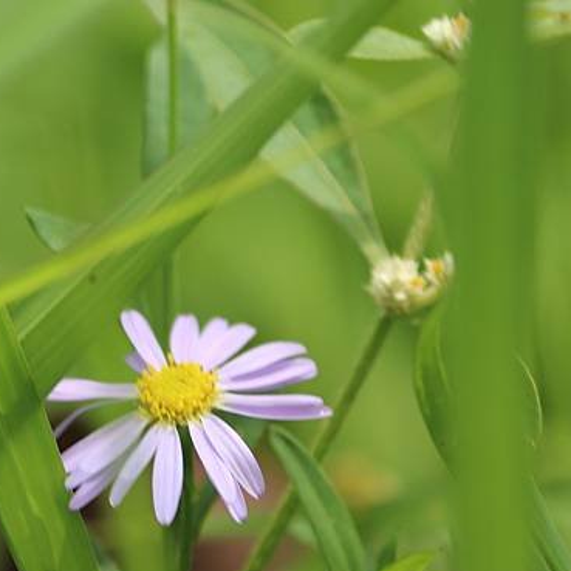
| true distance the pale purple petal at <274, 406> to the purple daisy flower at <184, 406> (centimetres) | 0.9 |
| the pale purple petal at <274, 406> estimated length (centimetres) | 1.1 |
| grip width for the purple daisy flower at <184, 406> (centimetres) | 2.6 |
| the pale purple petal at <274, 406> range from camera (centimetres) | 23.9 |
